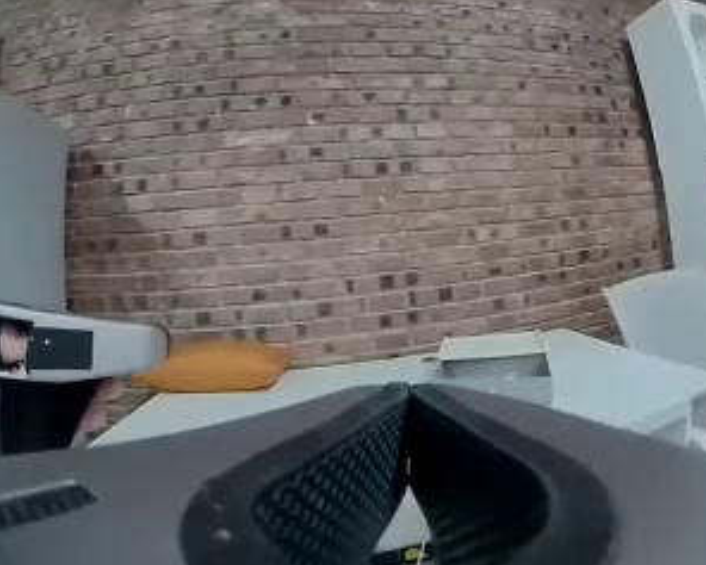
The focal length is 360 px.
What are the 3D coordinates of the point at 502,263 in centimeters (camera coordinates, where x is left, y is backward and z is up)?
(-48.4, -111.6, 5.3)

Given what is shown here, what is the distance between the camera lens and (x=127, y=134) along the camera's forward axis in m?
1.034

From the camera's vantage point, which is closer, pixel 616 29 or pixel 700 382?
pixel 700 382

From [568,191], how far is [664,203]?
513 mm

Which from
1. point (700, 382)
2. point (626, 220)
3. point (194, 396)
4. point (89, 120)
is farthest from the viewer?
point (626, 220)

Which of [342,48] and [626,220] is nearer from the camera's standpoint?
[342,48]

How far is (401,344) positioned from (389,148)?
61.3cm

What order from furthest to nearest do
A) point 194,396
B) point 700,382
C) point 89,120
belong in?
point 89,120 → point 194,396 → point 700,382

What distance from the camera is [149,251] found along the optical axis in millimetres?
1064

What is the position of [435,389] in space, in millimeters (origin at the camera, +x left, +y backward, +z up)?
(-24, -108, -33)

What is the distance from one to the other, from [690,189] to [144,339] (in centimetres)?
155.4

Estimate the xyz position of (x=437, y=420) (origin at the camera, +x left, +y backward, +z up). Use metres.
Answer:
(-0.023, -0.098, -0.039)

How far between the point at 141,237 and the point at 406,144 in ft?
2.892

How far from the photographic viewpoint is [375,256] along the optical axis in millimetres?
1094

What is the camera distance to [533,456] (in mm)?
69

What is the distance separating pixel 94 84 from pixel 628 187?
2.014m

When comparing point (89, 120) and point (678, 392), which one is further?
point (89, 120)

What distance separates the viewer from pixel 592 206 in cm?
112.2

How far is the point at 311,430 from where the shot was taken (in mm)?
89

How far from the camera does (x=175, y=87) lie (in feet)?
3.373

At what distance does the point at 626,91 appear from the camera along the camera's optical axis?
1.099 metres

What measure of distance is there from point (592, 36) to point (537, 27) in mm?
283

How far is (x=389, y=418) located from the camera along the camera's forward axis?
0.103m
